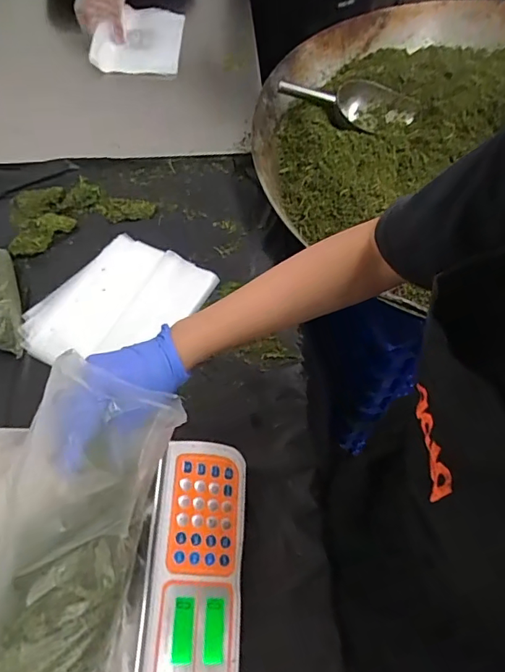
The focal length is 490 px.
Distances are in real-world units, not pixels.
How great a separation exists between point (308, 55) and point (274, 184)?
0.350 meters

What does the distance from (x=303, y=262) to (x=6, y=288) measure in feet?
1.546

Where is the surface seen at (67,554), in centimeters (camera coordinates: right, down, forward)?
(-15.0, 17.8, 39.7)

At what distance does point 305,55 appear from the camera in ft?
3.216

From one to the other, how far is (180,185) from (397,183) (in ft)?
1.253

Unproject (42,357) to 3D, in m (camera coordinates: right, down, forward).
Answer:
(-0.299, 0.030, 0.698)

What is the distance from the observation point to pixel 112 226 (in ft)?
2.636

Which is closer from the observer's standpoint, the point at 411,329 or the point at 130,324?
the point at 130,324

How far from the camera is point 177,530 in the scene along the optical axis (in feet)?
1.661

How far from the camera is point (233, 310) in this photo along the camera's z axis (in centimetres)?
45.8

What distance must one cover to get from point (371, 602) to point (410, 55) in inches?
41.07

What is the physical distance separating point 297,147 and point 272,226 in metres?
0.187

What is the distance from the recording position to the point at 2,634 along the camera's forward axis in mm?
368

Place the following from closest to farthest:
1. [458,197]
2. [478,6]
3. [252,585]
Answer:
[458,197] → [252,585] → [478,6]

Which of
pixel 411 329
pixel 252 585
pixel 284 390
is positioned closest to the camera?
pixel 252 585

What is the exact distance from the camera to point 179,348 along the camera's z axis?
45.0cm

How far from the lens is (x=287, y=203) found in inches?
32.36

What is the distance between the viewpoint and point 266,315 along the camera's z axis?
462 millimetres

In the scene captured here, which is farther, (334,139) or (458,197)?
(334,139)

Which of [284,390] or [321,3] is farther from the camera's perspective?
[321,3]

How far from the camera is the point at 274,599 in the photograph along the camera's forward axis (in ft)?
1.708

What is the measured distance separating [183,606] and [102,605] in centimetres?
10.5

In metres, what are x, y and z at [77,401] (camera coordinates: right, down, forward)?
(-0.147, 0.055, 0.411)
